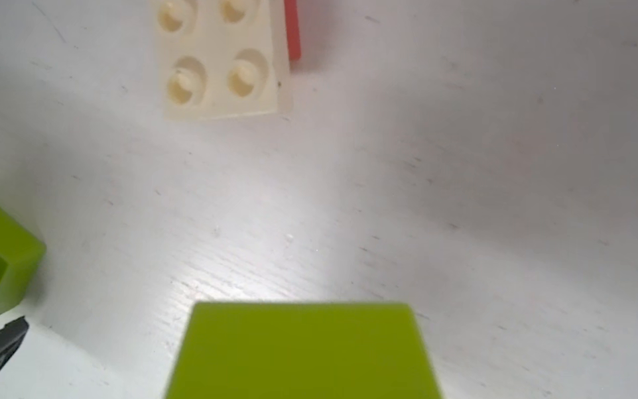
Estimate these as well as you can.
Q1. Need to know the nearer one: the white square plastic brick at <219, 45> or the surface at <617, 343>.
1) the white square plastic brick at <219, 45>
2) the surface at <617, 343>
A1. 1) the white square plastic brick at <219, 45>

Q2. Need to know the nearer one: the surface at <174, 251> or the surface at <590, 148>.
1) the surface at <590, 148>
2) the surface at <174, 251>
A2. 1) the surface at <590, 148>

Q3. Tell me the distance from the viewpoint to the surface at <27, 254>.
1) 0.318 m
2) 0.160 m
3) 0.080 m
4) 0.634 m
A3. 2) 0.160 m

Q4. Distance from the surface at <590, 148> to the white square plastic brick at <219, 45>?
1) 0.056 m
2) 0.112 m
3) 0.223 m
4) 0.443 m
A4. 2) 0.112 m

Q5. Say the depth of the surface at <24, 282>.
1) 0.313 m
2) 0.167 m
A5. 2) 0.167 m

